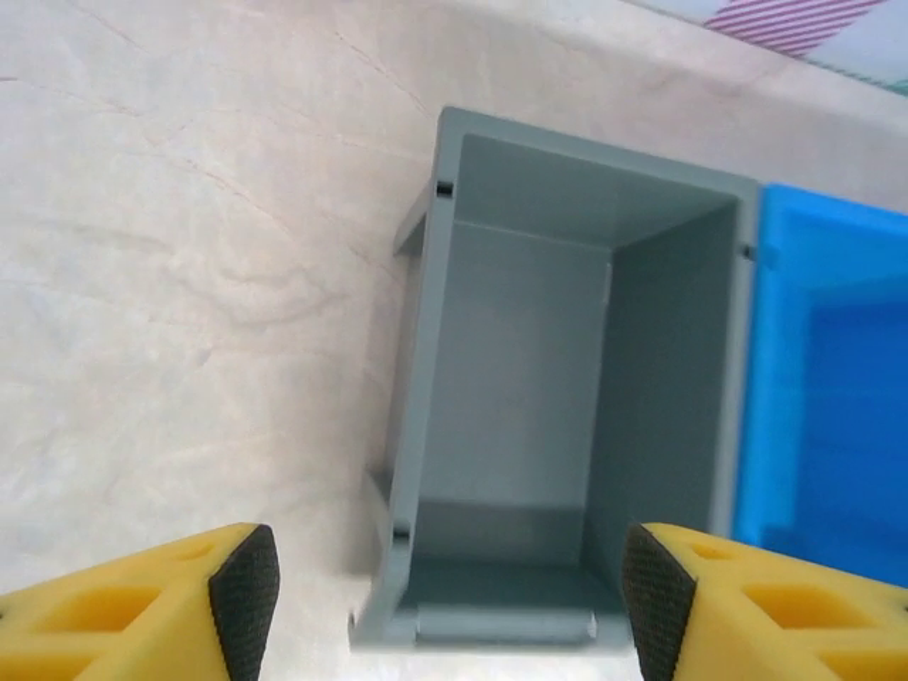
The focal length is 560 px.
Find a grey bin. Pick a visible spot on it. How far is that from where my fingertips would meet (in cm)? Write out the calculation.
Where the fingertips would meet: at (450, 553), depth ≈ 9.3 cm
Grey bin: at (565, 407), depth ≈ 35.2 cm
Ahead = object depth - fingertip depth = 35.2 - 9.3 = 25.9 cm
Right of the fingertips ≈ 7.5 cm
Down from the fingertips ≈ 0.6 cm
Straight-line distance = √(ahead² + right² + down²) = √(25.9² + 7.5² + 0.6²) = 27.0 cm
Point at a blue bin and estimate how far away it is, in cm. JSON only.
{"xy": [825, 443], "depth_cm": 37.0}
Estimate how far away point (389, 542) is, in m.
0.213
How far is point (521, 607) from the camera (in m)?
0.284
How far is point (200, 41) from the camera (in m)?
0.315
